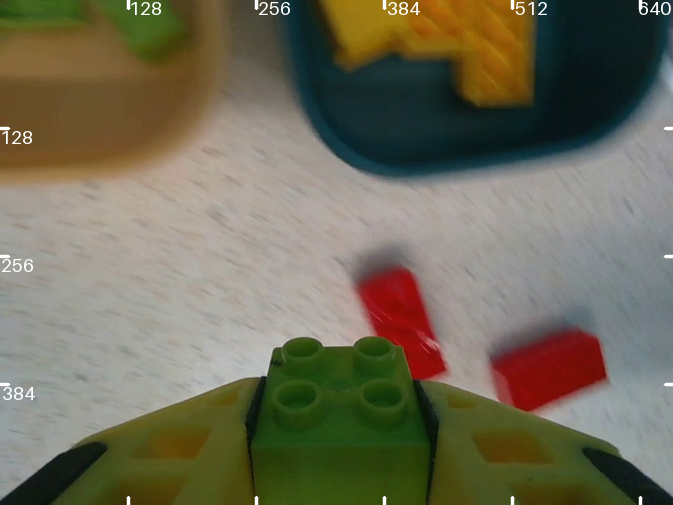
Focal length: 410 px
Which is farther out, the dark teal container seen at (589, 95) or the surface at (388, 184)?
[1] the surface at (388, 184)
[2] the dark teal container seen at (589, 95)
1
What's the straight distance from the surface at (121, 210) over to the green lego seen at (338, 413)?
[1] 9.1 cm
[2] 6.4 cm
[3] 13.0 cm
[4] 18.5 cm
4
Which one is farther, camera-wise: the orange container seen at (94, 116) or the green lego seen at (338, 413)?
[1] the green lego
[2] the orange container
2
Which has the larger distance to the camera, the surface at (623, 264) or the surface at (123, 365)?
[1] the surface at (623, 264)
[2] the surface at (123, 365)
1
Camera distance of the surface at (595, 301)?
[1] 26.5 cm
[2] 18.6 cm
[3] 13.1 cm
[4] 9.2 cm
1
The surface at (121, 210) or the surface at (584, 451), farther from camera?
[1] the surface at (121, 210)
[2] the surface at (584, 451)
1
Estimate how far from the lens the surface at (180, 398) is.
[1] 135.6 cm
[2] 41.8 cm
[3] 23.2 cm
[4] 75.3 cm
3
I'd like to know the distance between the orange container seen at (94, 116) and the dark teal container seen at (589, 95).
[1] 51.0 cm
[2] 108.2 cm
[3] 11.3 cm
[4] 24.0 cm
4
